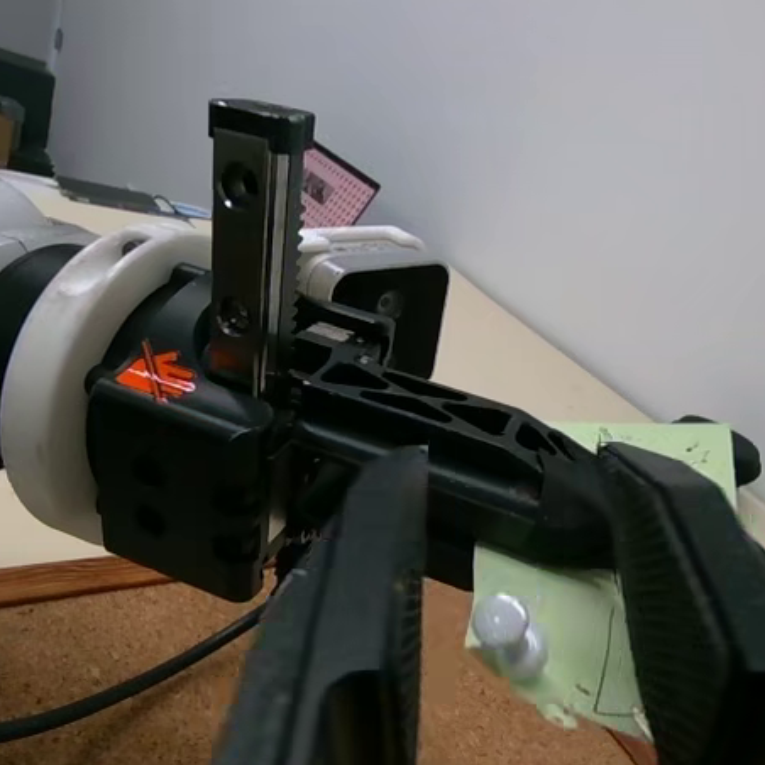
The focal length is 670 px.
how long the tiny white pushpin in real life
Report lengths in mm. Tell me briefly.
Answer: End to end, the tiny white pushpin spans about 15 mm.
